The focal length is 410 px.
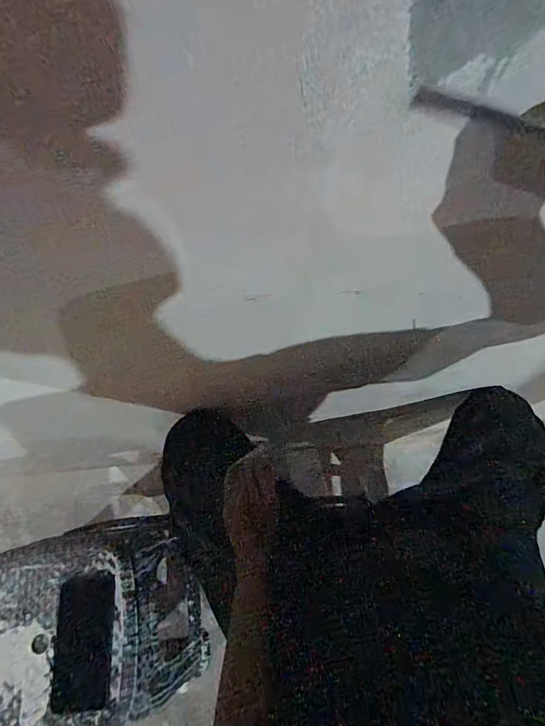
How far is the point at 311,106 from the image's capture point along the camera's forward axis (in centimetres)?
23.1

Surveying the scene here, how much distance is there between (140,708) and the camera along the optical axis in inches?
24.43

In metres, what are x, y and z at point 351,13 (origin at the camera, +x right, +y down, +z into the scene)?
(0.036, -0.161, 0.191)

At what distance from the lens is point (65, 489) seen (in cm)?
122.2

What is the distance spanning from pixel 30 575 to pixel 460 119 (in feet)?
2.593

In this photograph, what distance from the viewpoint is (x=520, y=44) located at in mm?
210

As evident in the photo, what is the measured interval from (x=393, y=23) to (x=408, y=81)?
0.102 ft

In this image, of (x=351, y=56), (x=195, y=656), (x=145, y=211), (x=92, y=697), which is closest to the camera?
(x=351, y=56)

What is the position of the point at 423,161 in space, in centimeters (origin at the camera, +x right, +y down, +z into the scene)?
(10.0, -13.4, 27.6)

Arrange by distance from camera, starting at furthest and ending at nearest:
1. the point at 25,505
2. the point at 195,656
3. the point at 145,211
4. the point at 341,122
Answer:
the point at 25,505 → the point at 195,656 → the point at 145,211 → the point at 341,122

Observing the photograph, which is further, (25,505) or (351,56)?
(25,505)

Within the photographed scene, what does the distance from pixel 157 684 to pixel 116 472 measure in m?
0.543

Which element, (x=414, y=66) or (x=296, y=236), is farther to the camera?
(x=296, y=236)

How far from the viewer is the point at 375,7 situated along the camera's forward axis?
190 mm

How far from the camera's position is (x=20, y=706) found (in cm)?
57.7

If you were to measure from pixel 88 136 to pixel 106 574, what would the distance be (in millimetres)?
633

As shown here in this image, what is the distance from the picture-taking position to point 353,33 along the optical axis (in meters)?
0.199

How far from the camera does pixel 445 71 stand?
0.721ft

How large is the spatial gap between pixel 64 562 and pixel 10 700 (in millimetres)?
179

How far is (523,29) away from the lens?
20.3 cm

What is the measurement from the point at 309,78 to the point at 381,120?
0.053m

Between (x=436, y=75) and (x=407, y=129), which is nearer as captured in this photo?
(x=436, y=75)

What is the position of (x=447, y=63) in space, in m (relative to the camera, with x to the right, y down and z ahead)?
(0.091, -0.156, 0.216)
